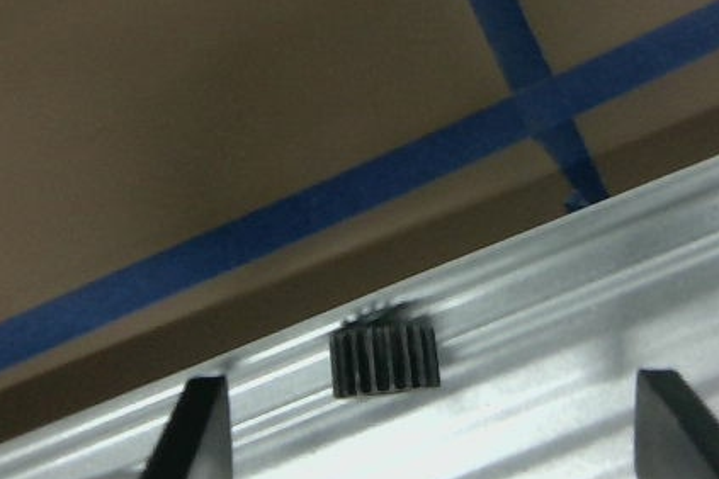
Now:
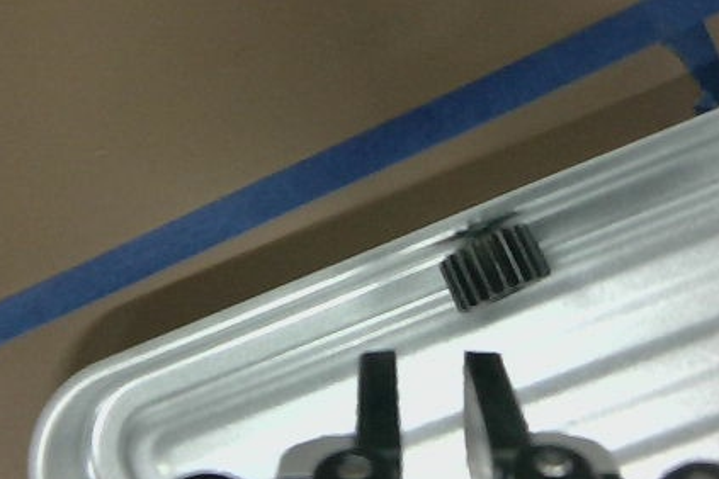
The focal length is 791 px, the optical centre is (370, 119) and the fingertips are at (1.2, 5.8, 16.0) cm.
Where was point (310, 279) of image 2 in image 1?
[170, 380]
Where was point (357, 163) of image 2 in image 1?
[219, 256]
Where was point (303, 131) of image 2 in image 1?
[164, 220]
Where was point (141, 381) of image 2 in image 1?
out of view
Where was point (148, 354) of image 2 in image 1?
out of view
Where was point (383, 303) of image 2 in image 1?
[262, 402]
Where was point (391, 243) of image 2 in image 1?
[265, 339]
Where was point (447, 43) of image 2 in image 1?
[317, 132]
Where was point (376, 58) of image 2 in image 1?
[243, 146]
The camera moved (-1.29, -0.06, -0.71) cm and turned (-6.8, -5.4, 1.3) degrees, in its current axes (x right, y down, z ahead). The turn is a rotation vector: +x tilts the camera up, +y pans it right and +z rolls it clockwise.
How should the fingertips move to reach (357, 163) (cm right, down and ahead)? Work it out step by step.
In image 1: (219, 256)
Lens distortion: small
Corrected for the turn = (219, 256) rotated by (6.8, 5.4, -1.3) degrees = (299, 162)
Shift in x = 299 - 357 = -58 px
Pixels from centre = 299 - 370 = -71 px
Depth = (focal length × move right - pixels from centre × move ahead) / shift = (791 × (-1.29) - (-71) × (-0.71)) / (-58) = (-1020.39 - 50.41) / (-58) = -1070.8 / (-58) = 18.5 cm
Right of the camera = (x - centre x) × depth / focal length = (357 - 370) × 18.5 / 791 = -0.3 cm
Down from the camera = (y - centre y) × depth / focal length = (163 - 119) × 18.5 / 791 = 1.0 cm
Offset = (right, down, depth) - fingertips = (-0.3, 1.0, 18.5) - (1.2, 5.8, 16.0) = (-1.5, -4.8, 2.5) cm
Would the fingertips close on that exact spot? no
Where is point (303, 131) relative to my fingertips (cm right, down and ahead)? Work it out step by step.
In image 1: (164, 220)
Lens distortion: small
Corrected for the turn = (164, 220) rotated by (6.8, 5.4, -1.3) degrees = (245, 128)
Shift in x = 245 - 303 = -58 px
Pixels from centre = 245 - 370 = -125 px
Depth = (focal length × move right - pixels from centre × move ahead) / shift = (791 × (-1.29) - (-125) × (-0.71)) / (-58) = (-1020.39 - 88.75) / (-58) = -1109.14 / (-58) = 19.1 cm
Right of the camera = (x - centre x) × depth / focal length = (303 - 370) × 19.1 / 791 = -1.6 cm
Down from the camera = (y - centre y) × depth / focal length = (131 - 119) × 19.1 / 791 = 0.3 cm
Offset = (right, down, depth) - fingertips = (-1.6, 0.3, 19.1) - (1.2, 5.8, 16.0) = (-2.8, -5.5, 3.1) cm
Would the fingertips close on that exact spot? no
